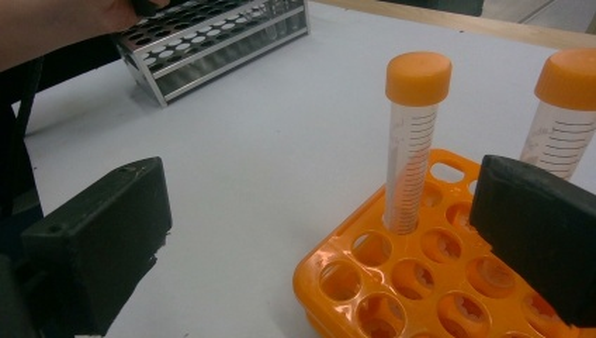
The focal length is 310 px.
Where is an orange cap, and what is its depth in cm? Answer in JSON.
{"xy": [419, 71], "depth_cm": 9.9}
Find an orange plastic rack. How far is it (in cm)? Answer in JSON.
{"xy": [420, 285], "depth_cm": 13.2}
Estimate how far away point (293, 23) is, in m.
0.438
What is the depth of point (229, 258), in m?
0.211
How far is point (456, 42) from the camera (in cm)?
37.5
